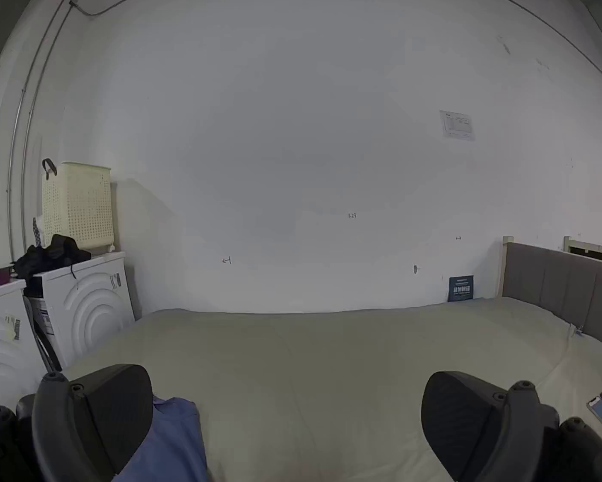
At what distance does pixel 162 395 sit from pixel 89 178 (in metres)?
1.14

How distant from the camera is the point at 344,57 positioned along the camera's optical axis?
3.568 ft

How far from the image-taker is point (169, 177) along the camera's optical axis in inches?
46.25

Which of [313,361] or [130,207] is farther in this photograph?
[130,207]

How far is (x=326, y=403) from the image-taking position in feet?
1.67

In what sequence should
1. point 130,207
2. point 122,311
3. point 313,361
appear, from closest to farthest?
point 313,361 < point 122,311 < point 130,207

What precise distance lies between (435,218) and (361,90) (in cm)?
77.0

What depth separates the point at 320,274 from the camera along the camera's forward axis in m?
1.20

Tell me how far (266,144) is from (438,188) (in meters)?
0.92

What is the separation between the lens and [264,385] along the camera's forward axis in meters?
0.59

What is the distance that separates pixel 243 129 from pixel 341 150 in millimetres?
503

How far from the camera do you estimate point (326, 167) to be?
115.3 cm

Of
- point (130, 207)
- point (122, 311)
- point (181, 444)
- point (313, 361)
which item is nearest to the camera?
point (181, 444)

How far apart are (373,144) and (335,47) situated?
619 mm

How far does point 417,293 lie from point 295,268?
668mm

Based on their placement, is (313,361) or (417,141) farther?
(417,141)

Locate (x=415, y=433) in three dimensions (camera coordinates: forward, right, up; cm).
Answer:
(37.0, 25.2, -40.3)

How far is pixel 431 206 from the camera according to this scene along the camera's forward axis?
1154mm

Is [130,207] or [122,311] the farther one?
[130,207]

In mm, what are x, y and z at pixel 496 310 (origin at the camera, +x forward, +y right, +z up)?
(908, 965, -319)

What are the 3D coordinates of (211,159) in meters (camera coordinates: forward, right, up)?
(1.161, -0.458, 0.431)

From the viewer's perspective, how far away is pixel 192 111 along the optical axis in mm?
1137

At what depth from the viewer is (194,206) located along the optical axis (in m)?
1.19
